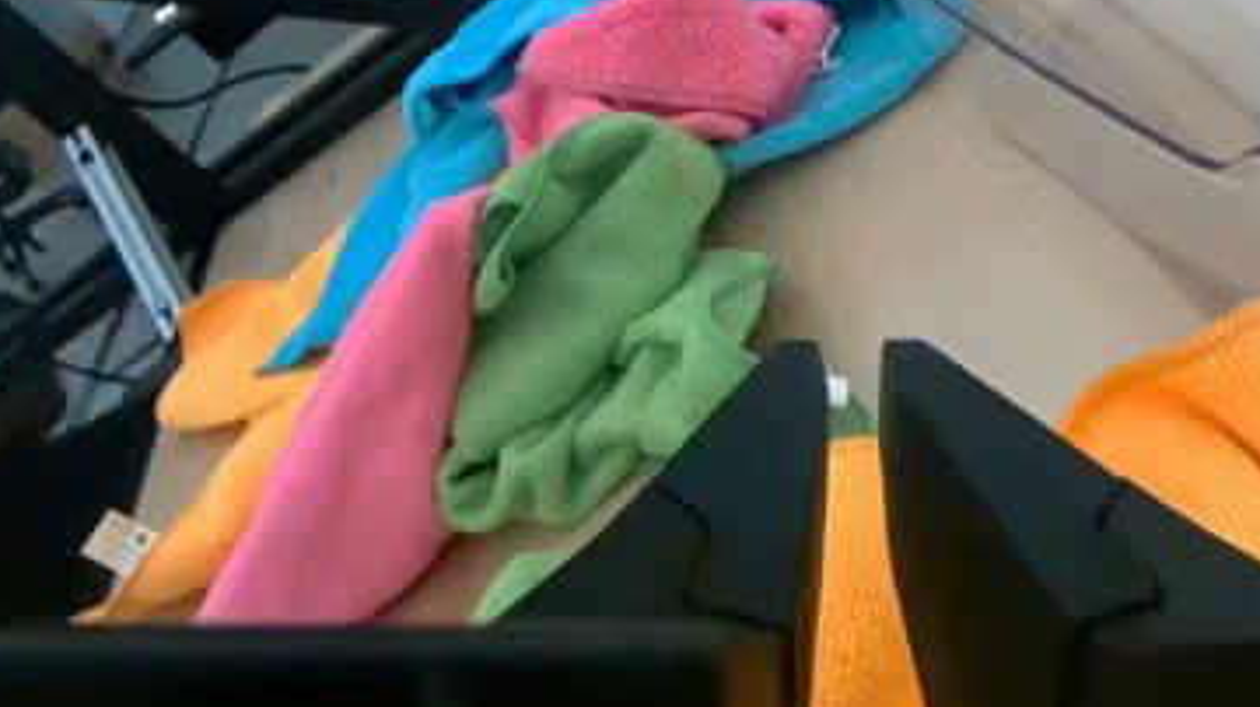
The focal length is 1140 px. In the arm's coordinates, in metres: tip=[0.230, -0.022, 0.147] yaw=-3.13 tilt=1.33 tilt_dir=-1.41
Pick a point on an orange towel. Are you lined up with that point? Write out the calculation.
Orange towel: at (1237, 425)
Going straight down, the gripper lands: below the picture
Error right in the picture ~ 0.024 m
Error up in the picture ~ 0.082 m
Picture right, in the arm's axes = (cos(yaw), sin(yaw)) = (cos(-3.13), sin(-3.13)) = (-1.000, -0.012)
Picture up, in the arm's axes = (-sin(yaw), cos(yaw)) = (0.012, -1.000)
Move = error right * picture right + error up * picture up = 0.024 * (-1.000, -0.012) + 0.082 * (0.012, -1.000) = (-0.023, -0.082) m
New position = tip + move = (0.230, -0.022) + (-0.023, -0.082) = (0.207, -0.104) m
Distance to move = sqrt((-0.023)**2 + (-0.082)**2) = 0.085 m
Lined up (within 0.02 m)? 0.085 >= 0.02, so no
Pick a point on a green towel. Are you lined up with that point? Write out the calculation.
Green towel: at (614, 309)
Going straight down, the gripper lands: below the picture
Error right in the picture ~ -0.139 m
Error up in the picture ~ 0.197 m
Picture right, in the arm's axes = (cos(yaw), sin(yaw)) = (cos(-3.13), sin(-3.13)) = (-1.000, -0.012)
Picture up, in the arm's axes = (-sin(yaw), cos(yaw)) = (0.012, -1.000)
Move = error right * picture right + error up * picture up = -0.139 * (-1.000, -0.012) + 0.197 * (0.012, -1.000) = (0.141, -0.195) m
New position = tip + move = (0.230, -0.022) + (0.141, -0.195) = (0.371, -0.217) m
Distance to move = sqrt(0.141**2 + (-0.195)**2) = 0.241 m
Lined up (within 0.02 m)? 0.241 >= 0.02, so no
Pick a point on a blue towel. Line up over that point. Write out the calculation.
Blue towel: at (894, 40)
Going straight down, the gripper lands: below the picture
Error right in the picture ~ -0.036 m
Error up in the picture ~ 0.319 m
Picture right, in the arm's axes = (cos(yaw), sin(yaw)) = (cos(-3.13), sin(-3.13)) = (-1.000, -0.012)
Picture up, in the arm's axes = (-sin(yaw), cos(yaw)) = (0.012, -1.000)
Move = error right * picture right + error up * picture up = -0.036 * (-1.000, -0.012) + 0.319 * (0.012, -1.000) = (0.040, -0.319) m
New position = tip + move = (0.230, -0.022) + (0.040, -0.319) = (0.270, -0.341) m
Distance to move = sqrt(0.040**2 + (-0.319)**2) = 0.321 m
Already lined up (within 0.02 m)? 0.321 >= 0.02, so no
